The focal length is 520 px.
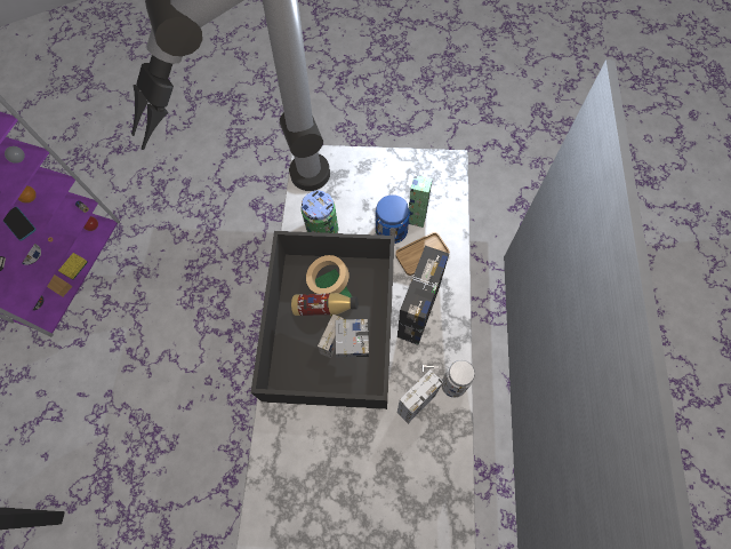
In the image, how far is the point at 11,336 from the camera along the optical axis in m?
2.09

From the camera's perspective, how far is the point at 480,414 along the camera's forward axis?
1.93 metres

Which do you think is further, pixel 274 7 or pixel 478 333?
pixel 478 333

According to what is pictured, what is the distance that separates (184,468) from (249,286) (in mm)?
730

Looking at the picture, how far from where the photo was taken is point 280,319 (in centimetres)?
131.9

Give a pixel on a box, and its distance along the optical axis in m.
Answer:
(329, 337), 1.223 m

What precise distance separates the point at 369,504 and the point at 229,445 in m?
0.92

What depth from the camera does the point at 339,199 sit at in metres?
1.46

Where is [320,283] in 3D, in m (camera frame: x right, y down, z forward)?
(-0.116, 0.022, 1.329)

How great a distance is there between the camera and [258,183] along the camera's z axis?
2.35 m

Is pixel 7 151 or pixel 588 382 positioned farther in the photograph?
pixel 7 151

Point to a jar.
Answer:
(458,379)

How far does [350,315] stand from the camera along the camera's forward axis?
1319 millimetres

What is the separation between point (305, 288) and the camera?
1.35 metres

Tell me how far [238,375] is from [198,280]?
1.478 ft

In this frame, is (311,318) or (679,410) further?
(679,410)

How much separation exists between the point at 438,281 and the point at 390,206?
28.0 cm

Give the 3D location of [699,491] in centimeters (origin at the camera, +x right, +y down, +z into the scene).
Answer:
(116.6, 75.5, 180.6)

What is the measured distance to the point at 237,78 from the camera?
259.9 centimetres
